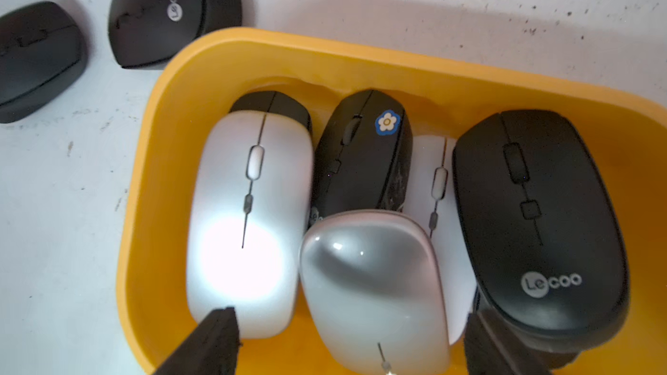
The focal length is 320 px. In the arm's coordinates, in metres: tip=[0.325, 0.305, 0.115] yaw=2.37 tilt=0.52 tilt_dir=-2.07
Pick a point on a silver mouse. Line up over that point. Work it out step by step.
Silver mouse: at (371, 287)
Going straight down, the gripper lands at: (374, 282)
Offset right in the image ≈ -0.002 m
Offset up in the image ≈ -0.002 m
Image right, in the arm's axes = (cos(yaw), sin(yaw)) = (cos(2.37), sin(2.37)) = (-0.717, 0.697)
Image up, in the arm's axes = (-sin(yaw), cos(yaw)) = (-0.697, -0.717)
Move = offset right · image right + offset up · image up = -0.002 · (-0.717, 0.697) + (-0.002) · (-0.697, -0.717) = (0.003, 0.000) m
Target = tip + move = (0.325, 0.305) + (0.003, 0.000) = (0.328, 0.305) m
Distance to move = √(0.003² + 0.000²) = 0.003 m
Lined up before the move (within 0.02 m)? 0.003 < 0.02, so yes
